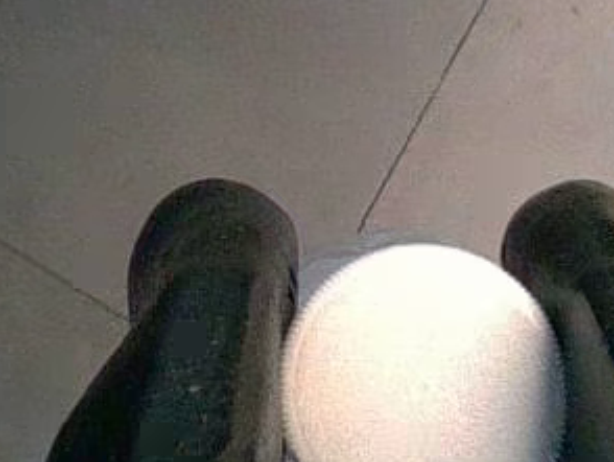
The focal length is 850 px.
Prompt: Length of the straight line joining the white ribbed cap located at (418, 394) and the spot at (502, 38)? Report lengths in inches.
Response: 22.7

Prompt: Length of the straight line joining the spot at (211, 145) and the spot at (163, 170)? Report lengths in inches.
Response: 1.9

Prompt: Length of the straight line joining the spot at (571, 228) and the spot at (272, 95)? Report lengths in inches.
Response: 23.3

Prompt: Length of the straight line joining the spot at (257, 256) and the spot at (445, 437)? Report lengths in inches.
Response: 1.0

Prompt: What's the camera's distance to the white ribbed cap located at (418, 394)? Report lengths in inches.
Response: 3.1

